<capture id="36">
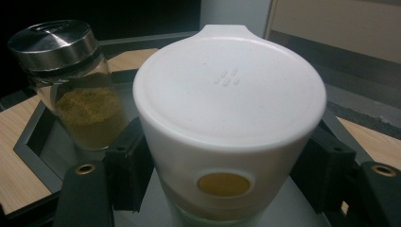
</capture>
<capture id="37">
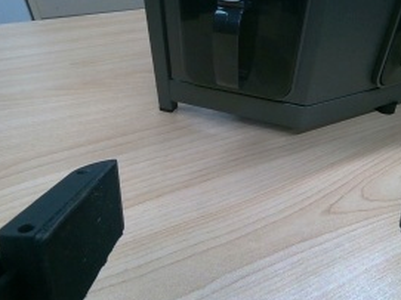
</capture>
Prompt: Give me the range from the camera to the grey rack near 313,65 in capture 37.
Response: ~213 mm.

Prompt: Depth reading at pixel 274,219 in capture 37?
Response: ~186 mm.

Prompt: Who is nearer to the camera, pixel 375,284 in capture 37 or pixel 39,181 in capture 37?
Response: Pixel 375,284 in capture 37.

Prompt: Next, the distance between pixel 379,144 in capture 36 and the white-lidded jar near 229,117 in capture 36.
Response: ~425 mm.

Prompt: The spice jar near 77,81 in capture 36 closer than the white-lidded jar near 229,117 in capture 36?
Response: No.

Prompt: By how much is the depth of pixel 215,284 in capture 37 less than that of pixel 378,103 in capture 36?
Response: 1281 mm.

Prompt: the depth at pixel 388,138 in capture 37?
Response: ~247 mm.

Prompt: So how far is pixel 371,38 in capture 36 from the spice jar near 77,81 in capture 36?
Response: ~1364 mm.

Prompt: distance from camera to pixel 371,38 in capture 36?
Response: ~1042 mm.

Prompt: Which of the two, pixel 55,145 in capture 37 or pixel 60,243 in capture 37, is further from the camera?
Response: Pixel 55,145 in capture 37.

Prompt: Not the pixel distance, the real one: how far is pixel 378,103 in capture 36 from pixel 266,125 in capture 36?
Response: ~1863 mm.

